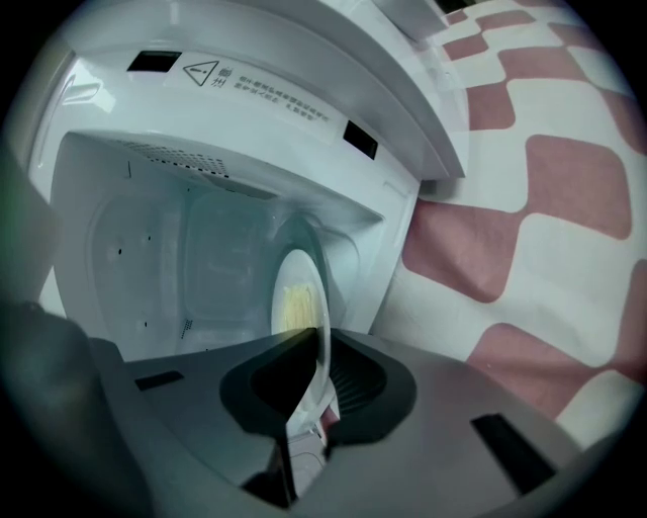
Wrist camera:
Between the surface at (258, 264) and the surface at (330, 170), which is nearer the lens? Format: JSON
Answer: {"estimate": "surface at (330, 170)"}
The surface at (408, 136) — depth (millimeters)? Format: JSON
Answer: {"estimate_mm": 62}
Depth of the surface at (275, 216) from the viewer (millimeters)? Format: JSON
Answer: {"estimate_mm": 300}
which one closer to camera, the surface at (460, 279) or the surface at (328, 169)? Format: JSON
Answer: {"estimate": "surface at (328, 169)"}
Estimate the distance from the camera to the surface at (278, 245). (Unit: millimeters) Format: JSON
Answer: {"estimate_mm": 280}
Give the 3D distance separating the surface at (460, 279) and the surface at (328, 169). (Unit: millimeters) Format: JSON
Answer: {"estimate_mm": 111}
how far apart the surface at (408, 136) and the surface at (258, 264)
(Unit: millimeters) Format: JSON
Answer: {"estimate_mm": 328}
